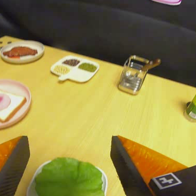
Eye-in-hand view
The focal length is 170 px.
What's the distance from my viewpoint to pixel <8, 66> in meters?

0.592

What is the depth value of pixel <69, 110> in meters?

0.451

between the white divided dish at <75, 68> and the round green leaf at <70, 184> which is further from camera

white divided dish

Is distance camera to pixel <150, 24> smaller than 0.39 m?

no

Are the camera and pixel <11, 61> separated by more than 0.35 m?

yes

